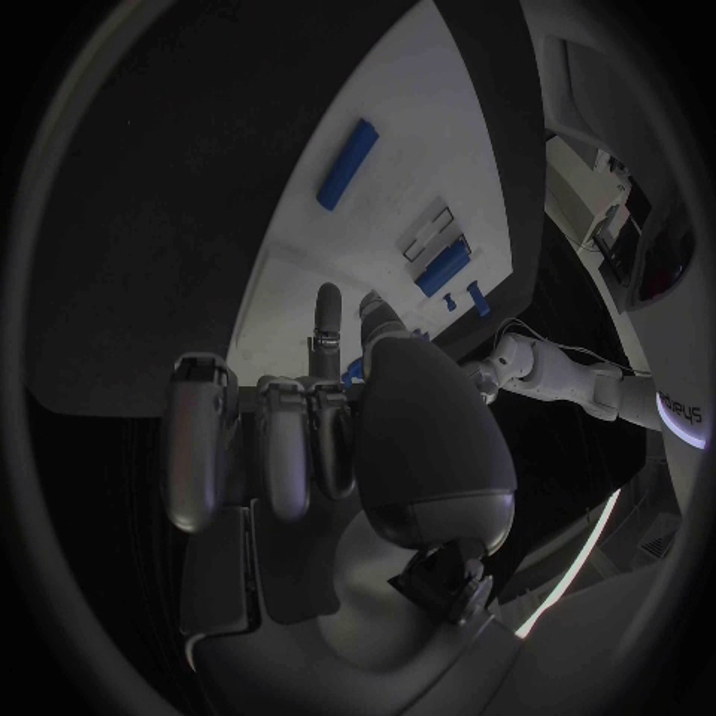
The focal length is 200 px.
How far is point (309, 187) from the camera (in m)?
0.116
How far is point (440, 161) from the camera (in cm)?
12.4
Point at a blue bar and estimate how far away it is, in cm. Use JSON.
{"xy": [346, 163], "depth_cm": 10.0}
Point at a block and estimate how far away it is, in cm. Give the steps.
Pixel: (440, 269)
Endpoints: (421, 290), (467, 245)
Size in pixels = sqrt((467 - 421)^2 + (290 - 245)^2) = 64 px
Actual size: about 6.3 cm
Distance = focal length * actual size / size in pixels = 200 * 6.3 / 64 = 19.7 cm
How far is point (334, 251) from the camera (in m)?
0.167
